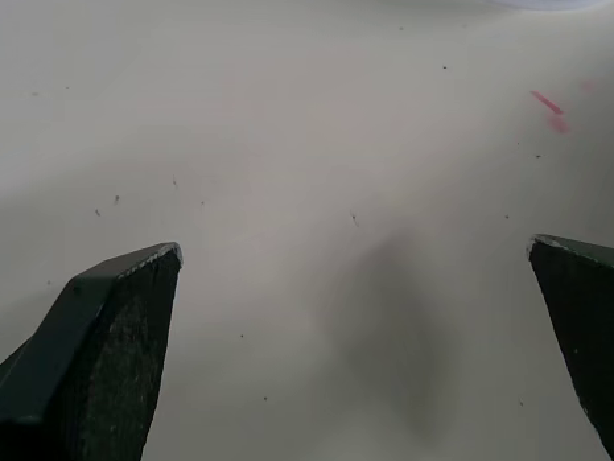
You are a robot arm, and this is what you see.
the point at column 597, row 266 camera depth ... 0.079 meters
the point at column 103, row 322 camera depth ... 0.067 meters
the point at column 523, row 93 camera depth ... 0.183 meters
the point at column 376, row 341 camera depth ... 0.128 meters
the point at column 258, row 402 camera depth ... 0.117 meters
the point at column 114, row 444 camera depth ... 0.068 meters
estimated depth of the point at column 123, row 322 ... 0.073 meters
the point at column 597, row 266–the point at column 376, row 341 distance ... 0.060 meters
